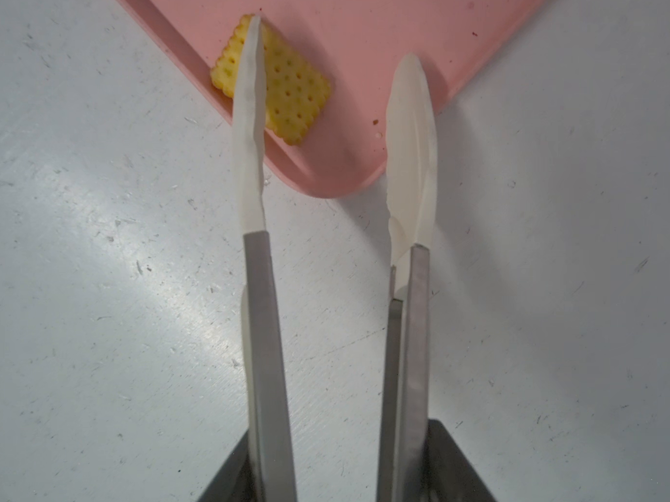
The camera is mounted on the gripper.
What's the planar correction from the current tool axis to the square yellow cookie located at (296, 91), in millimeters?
15 millimeters to the left; 84 millimeters up
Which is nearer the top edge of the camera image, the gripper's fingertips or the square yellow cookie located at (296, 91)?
the square yellow cookie located at (296, 91)
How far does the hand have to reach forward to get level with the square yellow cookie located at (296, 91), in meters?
0.101 meters
